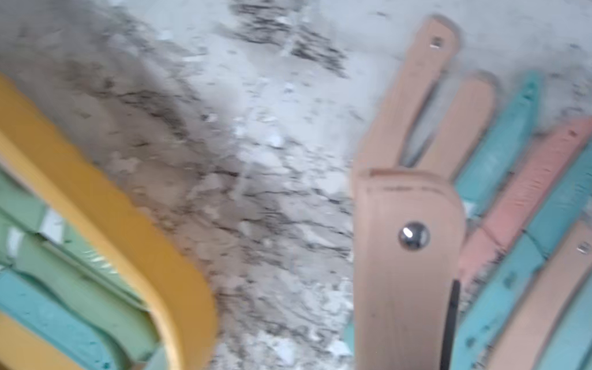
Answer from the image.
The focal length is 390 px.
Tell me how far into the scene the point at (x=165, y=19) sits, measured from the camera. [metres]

Relative to the camera, the point at (x=165, y=19) sits at a depth of 0.228 m.

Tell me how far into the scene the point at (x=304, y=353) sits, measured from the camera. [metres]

Relative to the camera, the point at (x=304, y=353) sits at a depth of 0.213 m.

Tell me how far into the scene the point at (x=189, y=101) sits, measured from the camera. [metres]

Relative to the camera, the point at (x=189, y=101) sits at a depth of 0.226 m.

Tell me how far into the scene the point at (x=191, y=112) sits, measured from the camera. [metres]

Relative to the camera, the point at (x=191, y=112) sits at a depth of 0.225 m.

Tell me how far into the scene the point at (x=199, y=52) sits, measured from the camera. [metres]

Relative to the camera, the point at (x=199, y=52) sits at a depth of 0.225 m.

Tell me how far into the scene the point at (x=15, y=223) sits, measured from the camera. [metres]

Relative to the camera, the point at (x=15, y=223) sits at a depth of 0.223 m.

